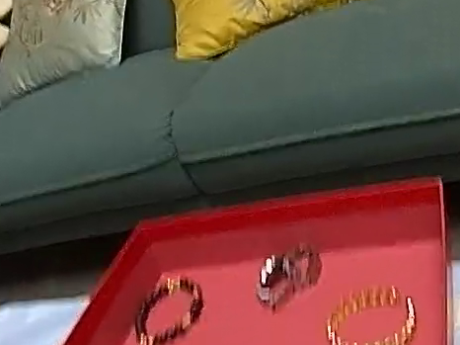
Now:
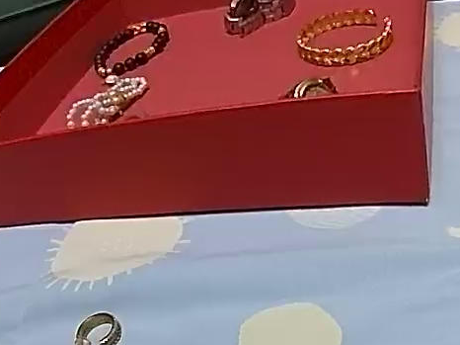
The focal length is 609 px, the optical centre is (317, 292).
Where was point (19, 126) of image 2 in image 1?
out of view
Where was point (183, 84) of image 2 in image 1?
out of view
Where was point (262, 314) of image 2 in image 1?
out of view
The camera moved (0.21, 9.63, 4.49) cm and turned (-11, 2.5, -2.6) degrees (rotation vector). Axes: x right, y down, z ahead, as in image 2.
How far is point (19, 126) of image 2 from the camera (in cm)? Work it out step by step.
Same point in image 1: out of view, so can't triangulate
Estimated depth: about 32.3 cm
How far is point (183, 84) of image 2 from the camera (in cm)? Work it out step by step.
Same point in image 1: out of view, so can't triangulate
Estimated depth: about 34.2 cm
